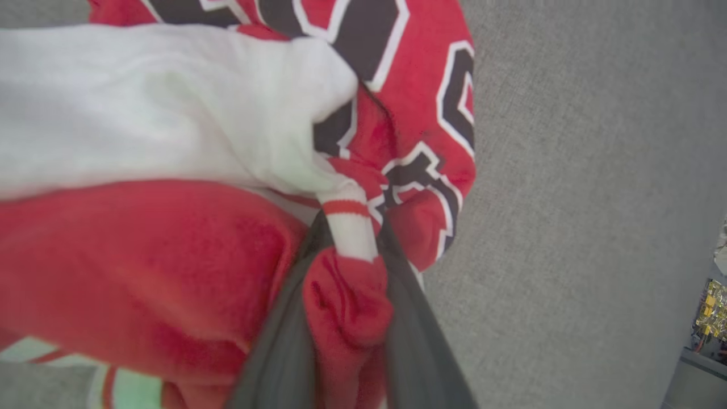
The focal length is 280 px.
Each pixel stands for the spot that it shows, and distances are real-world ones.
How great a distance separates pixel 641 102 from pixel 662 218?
6.4cm

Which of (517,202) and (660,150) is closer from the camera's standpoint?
(517,202)

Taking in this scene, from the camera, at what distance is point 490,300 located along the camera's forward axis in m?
0.119

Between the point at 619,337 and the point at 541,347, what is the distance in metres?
0.053

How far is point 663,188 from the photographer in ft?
0.472

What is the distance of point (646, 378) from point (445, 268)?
14.8cm

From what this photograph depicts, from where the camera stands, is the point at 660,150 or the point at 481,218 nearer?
the point at 481,218

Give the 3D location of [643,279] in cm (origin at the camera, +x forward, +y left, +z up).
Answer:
(14.1, -15.0, -4.5)

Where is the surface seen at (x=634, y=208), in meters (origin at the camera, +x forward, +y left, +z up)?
(0.138, -0.141, -0.007)

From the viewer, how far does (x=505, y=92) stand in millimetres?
123

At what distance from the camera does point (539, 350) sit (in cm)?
12.4

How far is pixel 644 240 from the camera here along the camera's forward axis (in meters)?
0.140

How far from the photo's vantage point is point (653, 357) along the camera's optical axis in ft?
0.478

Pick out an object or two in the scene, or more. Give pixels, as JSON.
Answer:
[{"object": "garment", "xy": [171, 256]}]

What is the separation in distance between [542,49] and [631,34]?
0.063 metres

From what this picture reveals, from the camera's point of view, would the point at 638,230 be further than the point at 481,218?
Yes

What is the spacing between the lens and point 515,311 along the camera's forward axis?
12.1 centimetres

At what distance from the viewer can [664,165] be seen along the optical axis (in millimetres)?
144
